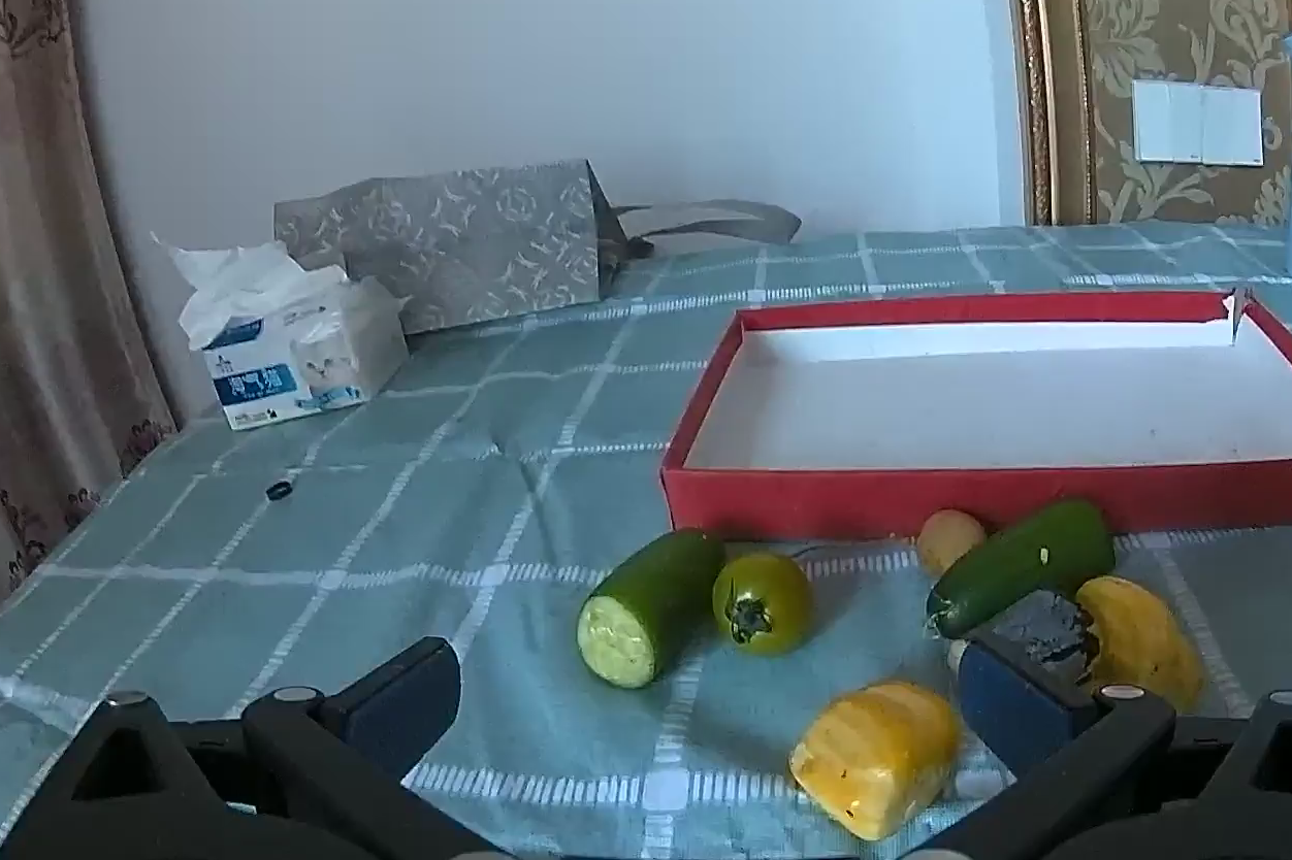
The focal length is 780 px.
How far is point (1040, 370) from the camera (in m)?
0.404
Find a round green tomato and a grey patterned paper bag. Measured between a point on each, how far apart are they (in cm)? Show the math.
Round green tomato: at (762, 594), depth ~ 24.3 cm
Grey patterned paper bag: at (475, 245), depth ~ 59.2 cm
Difference across the image ~ 30.1 cm
Depth difference = 59.2 - 24.3 = 34.9 cm
Straight-line distance = sqrt(difference across the image**2 + depth difference**2) = sqrt(30.1**2 + 34.9**2) = 46.1 cm
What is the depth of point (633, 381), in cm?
47.5
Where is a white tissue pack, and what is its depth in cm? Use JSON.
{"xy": [286, 338], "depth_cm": 48.4}
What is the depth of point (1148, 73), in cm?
65.5
